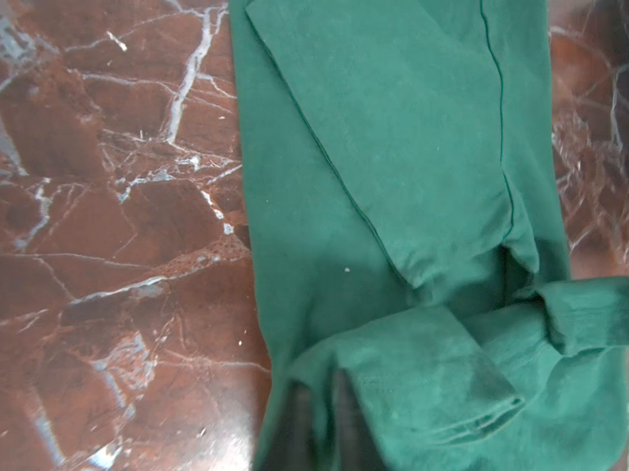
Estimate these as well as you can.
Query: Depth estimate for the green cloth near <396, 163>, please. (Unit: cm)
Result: Around 18.0 cm.
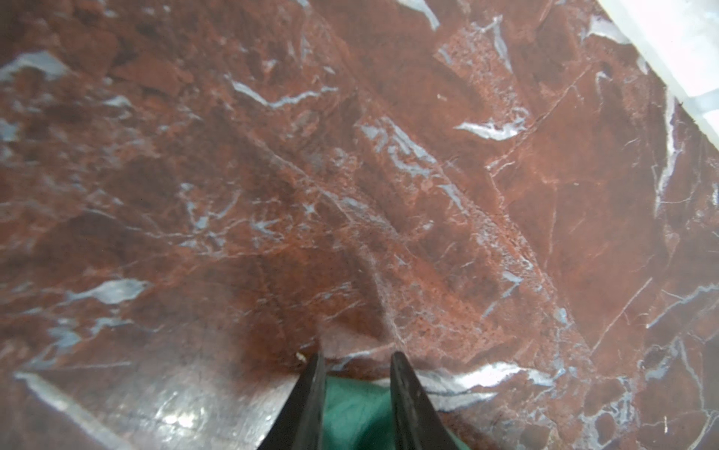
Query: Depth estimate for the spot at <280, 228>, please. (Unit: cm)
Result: Around 9.1 cm.
